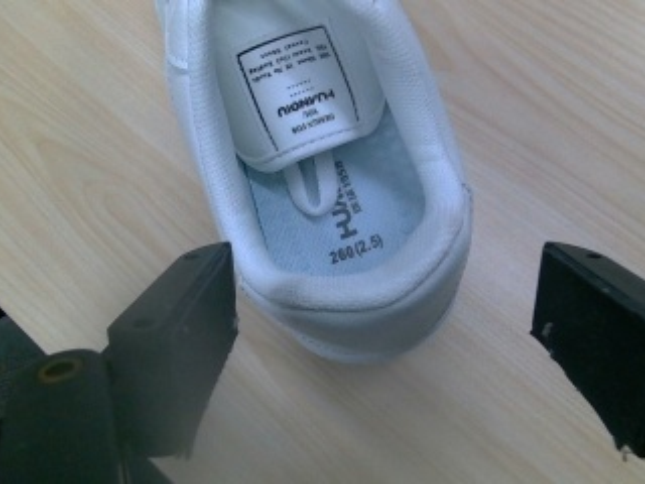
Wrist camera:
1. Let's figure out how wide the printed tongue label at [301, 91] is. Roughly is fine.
3 centimetres
